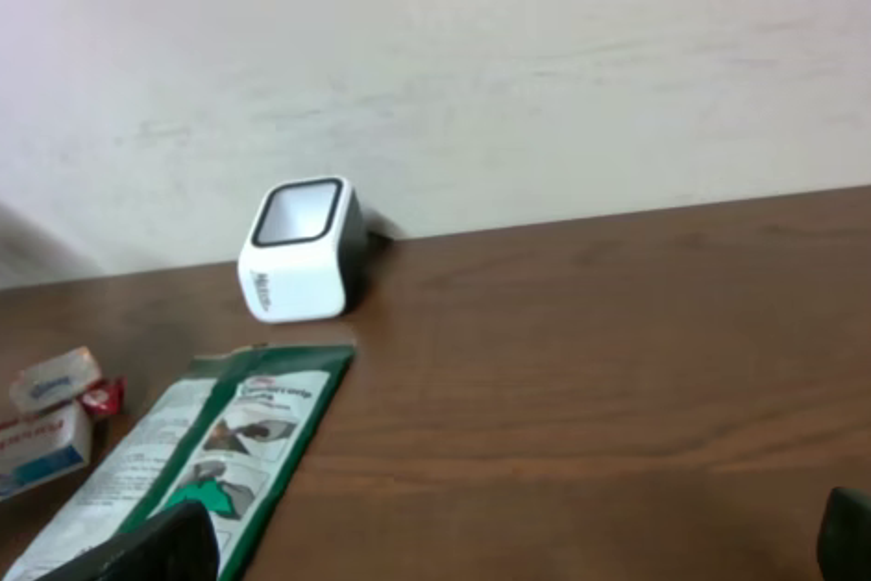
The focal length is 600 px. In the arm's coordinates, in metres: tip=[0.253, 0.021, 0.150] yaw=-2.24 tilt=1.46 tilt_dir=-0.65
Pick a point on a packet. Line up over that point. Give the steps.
Packet: at (213, 446)
Where the gripper would land: below the picture
Gap right in the picture ≈ -0.204 m
Gap up in the picture ≈ 0.208 m
Picture right, in the arm's axes = (cos(yaw), sin(yaw)) = (cos(-2.24), sin(-2.24)) = (-0.620, -0.784)
Picture up, in the arm's axes = (-sin(yaw), cos(yaw)) = (0.784, -0.620)
Move = gap right × picture right + gap up × picture up = -0.204 × (-0.620, -0.784) + 0.208 × (0.784, -0.620) = (0.290, 0.031) m
Target = tip + move = (0.253, 0.021) + (0.290, 0.031) = (0.543, 0.052) m
Distance to move = √(0.290² + 0.031²) = 0.292 m
Lined up to begin with (within 0.02 m)? 0.292 ≥ 0.02, so no
